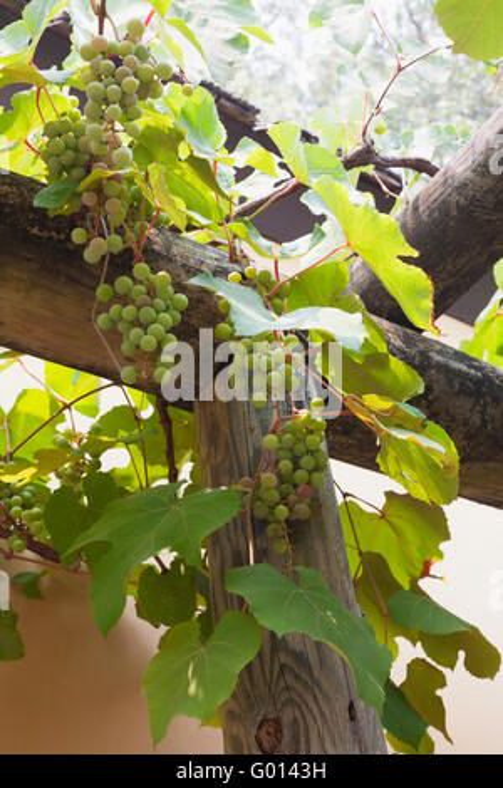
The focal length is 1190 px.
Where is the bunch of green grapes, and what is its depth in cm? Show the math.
Position in the image: (108, 143)
Opposite edges: (94, 264), (131, 20)
Size in pixels = sqrt((131 - 94)**2 + (264 - 20)**2) = 247 px
Physical size ~ 21.8 cm
Depth = focal length * physical size / size in pixels = 1190 * 21.8 / 247 = 105.0 cm
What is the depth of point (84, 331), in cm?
112.2
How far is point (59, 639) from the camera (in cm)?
150.0
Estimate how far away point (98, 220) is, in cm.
106.8
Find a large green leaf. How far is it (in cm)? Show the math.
Position in the image: (290, 321)
Opposite edges: (190, 284), (364, 337)
Size in pixels = sqrt((364 - 190)**2 + (337 - 284)**2) = 182 px
Physical size ~ 14.4 cm
Depth = focal length * physical size / size in pixels = 1190 * 14.4 / 182 = 94.2 cm
